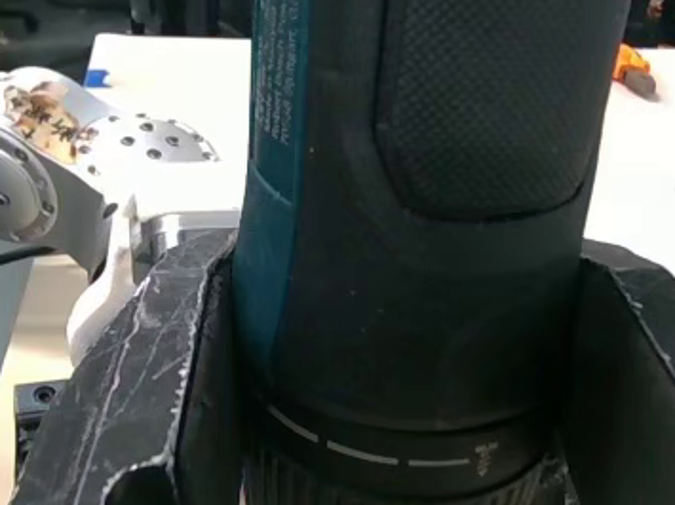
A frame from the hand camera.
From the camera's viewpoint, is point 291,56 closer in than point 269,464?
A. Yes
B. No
A
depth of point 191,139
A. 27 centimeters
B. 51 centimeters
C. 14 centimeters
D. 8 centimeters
A
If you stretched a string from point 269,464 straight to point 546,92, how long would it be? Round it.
5 centimeters
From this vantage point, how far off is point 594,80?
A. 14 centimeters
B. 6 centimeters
B
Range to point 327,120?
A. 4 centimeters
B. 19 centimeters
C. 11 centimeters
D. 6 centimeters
D
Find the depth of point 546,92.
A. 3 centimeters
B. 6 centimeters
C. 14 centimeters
B
